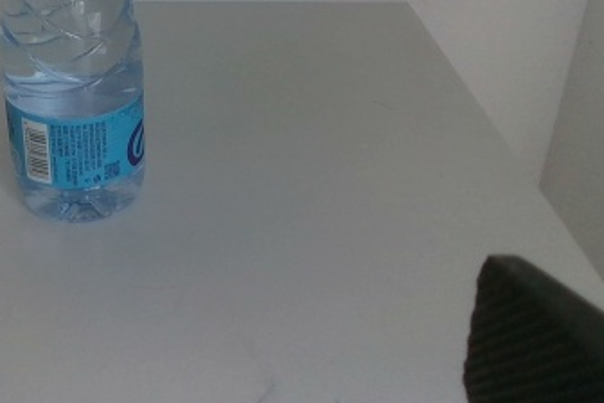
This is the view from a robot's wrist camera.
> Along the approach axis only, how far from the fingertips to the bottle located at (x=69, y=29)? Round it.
9 inches.
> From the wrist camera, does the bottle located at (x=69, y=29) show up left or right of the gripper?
Left.
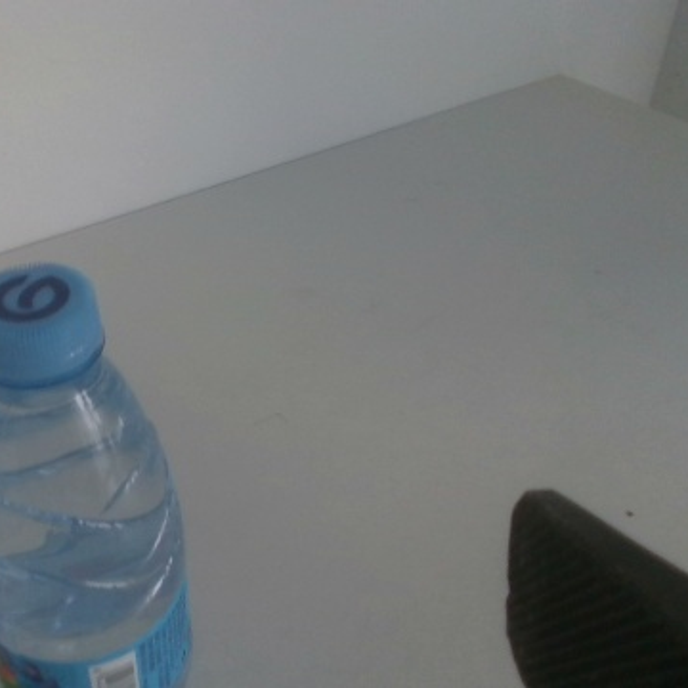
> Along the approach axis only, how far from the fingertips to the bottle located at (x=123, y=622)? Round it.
4 inches.
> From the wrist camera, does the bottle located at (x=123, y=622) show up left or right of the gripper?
Left.
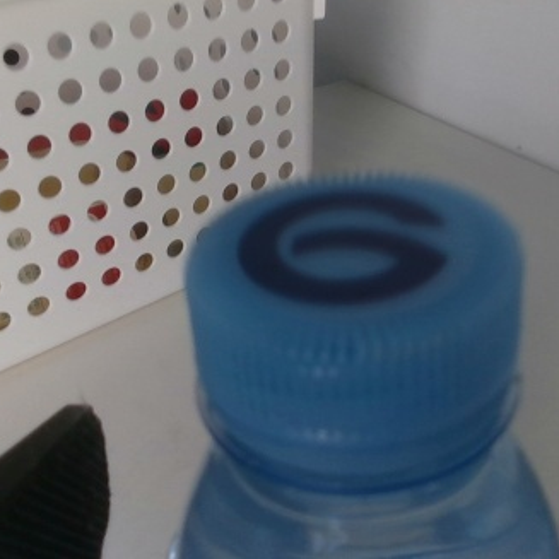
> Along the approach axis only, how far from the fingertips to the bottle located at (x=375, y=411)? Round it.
7 inches.
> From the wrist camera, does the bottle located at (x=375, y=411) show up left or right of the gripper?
Right.
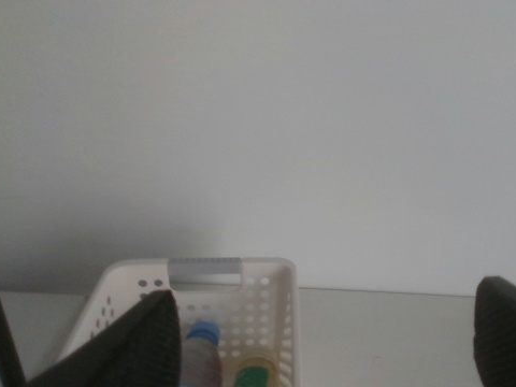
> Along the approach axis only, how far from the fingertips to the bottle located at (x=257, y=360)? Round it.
12 inches.
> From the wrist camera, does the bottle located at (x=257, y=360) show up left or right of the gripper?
Left.
